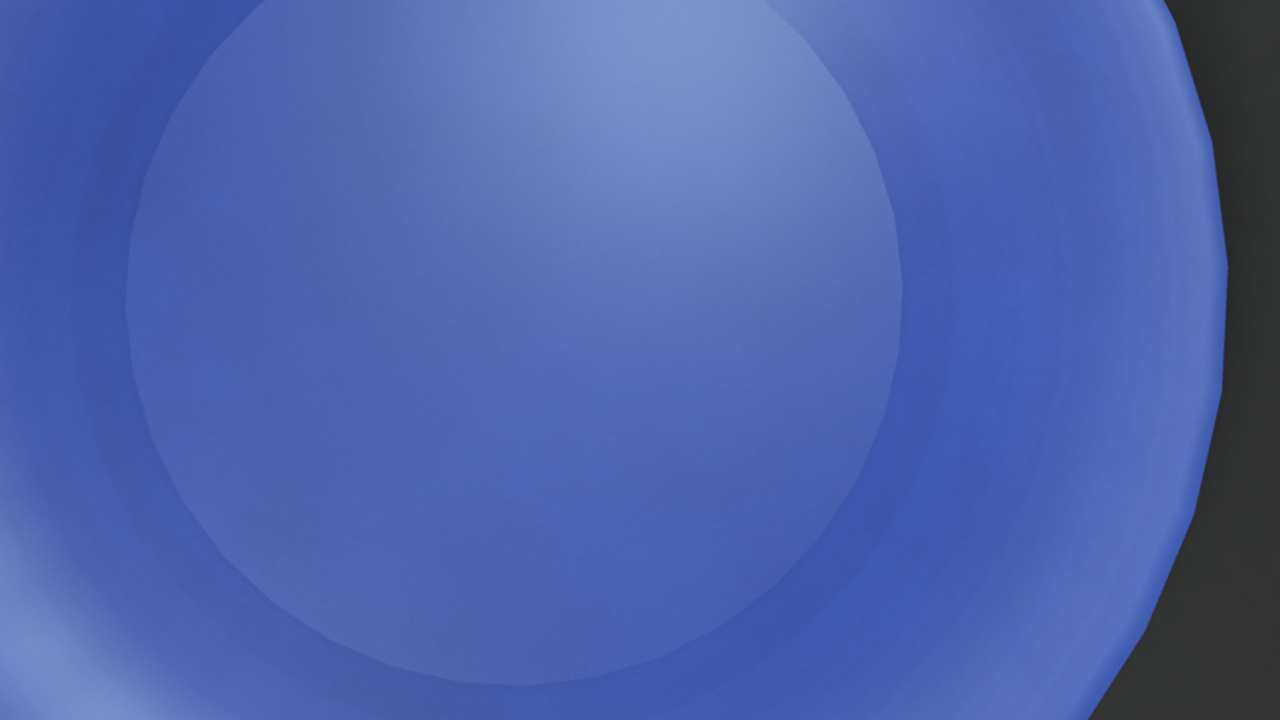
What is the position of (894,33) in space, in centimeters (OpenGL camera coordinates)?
(3.8, 4.8, -27.9)

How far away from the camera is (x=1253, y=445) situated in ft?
0.939

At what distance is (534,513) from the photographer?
282 millimetres

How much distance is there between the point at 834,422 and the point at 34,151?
12.5 centimetres

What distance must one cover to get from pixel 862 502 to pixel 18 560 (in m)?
0.124

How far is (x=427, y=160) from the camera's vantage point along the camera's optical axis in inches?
11.13

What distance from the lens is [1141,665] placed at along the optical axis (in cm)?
28.5

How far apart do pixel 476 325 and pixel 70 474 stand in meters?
0.064

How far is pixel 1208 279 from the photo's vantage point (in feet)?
0.875

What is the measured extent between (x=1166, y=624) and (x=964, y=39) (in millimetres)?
93

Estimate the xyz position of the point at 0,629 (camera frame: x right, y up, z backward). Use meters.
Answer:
(-0.092, -0.039, -0.270)

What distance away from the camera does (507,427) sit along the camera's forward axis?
28.2cm

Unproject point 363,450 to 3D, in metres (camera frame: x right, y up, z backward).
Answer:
(-0.041, -0.014, -0.282)

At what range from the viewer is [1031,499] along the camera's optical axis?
10.74 inches

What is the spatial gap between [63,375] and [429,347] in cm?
5.4

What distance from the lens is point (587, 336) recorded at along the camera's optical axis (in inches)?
11.11

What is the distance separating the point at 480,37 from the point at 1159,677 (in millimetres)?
141

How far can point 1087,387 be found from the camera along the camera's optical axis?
0.892 feet
